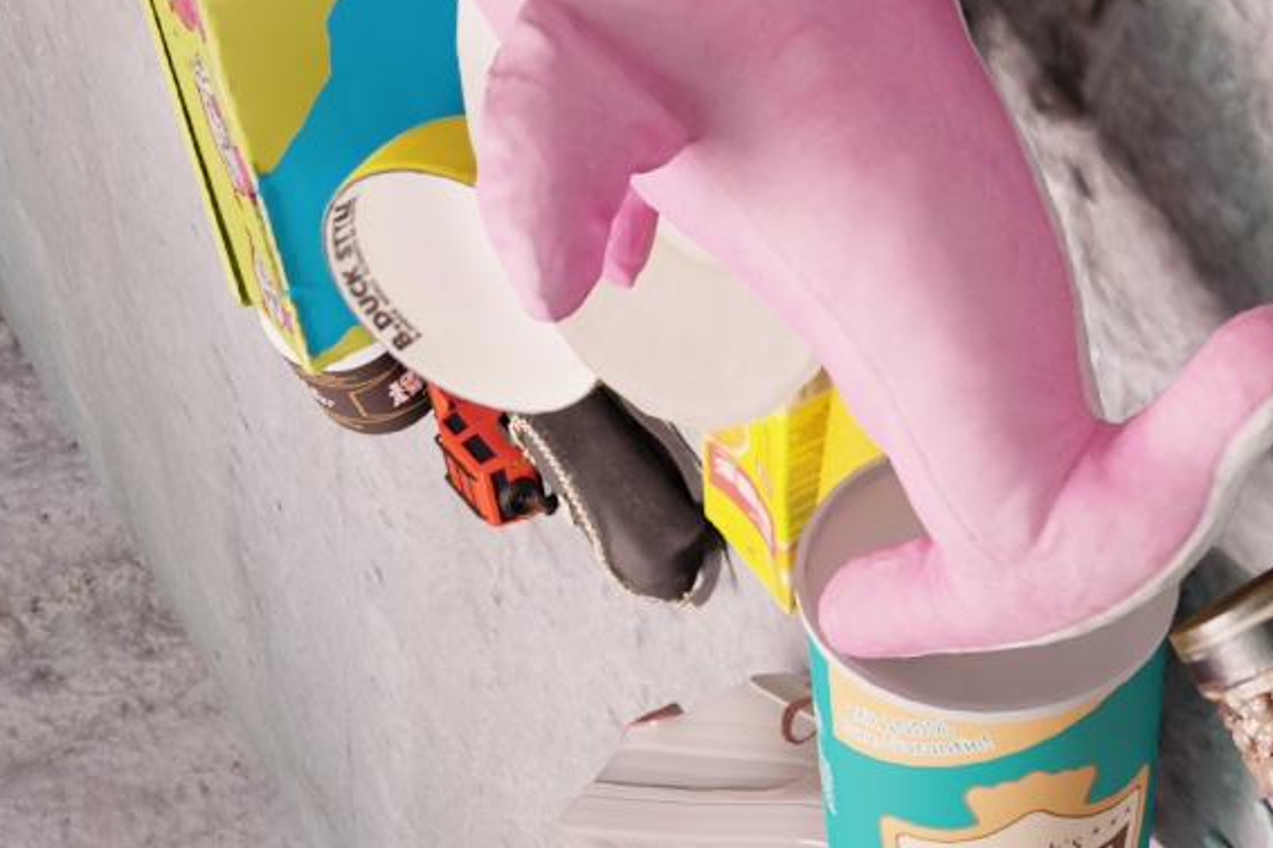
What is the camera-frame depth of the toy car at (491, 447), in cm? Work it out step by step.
Edges: (435, 386), (517, 523)
Physical span parallel to the image plane ≈ 7.6 cm
Span in the image = √((517 − 435)² + (523 − 386)²) = 160 px
Focal length ≈ 2060 px
Depth = focal length × physical span / span in the image = 2060 × 7.6 / 160 = 97.8 cm
